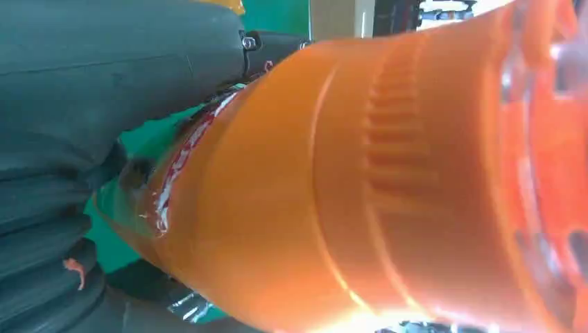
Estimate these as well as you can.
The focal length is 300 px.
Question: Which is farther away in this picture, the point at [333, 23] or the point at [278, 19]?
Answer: the point at [333, 23]

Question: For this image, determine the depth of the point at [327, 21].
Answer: about 74.6cm

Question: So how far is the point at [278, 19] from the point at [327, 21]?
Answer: about 19.1cm

